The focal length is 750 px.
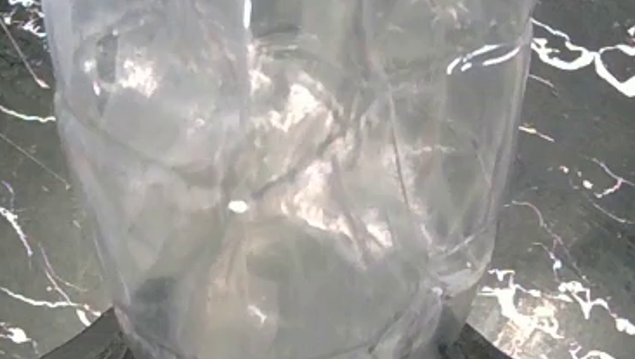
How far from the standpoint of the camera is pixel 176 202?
0.289 feet

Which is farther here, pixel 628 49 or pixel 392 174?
pixel 628 49

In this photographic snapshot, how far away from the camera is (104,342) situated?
0.355 ft

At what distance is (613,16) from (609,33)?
11 mm

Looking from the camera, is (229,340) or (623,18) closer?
(229,340)

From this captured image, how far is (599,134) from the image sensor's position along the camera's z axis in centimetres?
38.3

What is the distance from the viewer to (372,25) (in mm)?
88

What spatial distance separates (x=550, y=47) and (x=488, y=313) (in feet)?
0.471

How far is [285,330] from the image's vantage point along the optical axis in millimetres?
94

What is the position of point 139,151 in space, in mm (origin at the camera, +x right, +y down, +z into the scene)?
(-20, -3, 86)

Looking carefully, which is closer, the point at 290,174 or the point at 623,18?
the point at 290,174

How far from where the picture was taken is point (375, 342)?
0.098m

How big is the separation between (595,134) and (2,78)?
0.971 feet

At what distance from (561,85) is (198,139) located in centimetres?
33.5

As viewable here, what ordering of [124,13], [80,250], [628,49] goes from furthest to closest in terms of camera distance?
[628,49]
[80,250]
[124,13]

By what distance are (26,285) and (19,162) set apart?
0.059 m

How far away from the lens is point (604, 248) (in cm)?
36.5

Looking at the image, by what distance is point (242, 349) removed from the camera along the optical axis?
0.312 feet

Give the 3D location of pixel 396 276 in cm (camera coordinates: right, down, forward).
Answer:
(1.0, 1.3, 9.7)

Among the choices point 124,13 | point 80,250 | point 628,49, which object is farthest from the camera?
point 628,49

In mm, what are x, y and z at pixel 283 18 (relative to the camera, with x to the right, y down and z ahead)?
(-4, -18, 85)

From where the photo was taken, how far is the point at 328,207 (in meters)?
0.091
